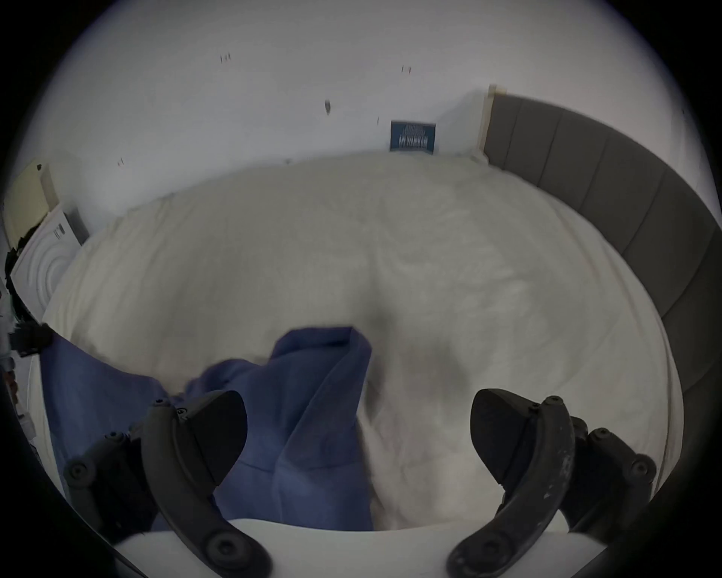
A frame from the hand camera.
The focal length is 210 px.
1. Which one is more in the foreground, point 533,299 or point 453,453?
Point 453,453
2. Which one is more in the foreground, point 355,268 or point 410,412?
Point 410,412
3. Which one is more in the foreground, point 307,238 or point 462,190?
Point 307,238
4. distance camera point 250,320
(in millimeters)
195 mm
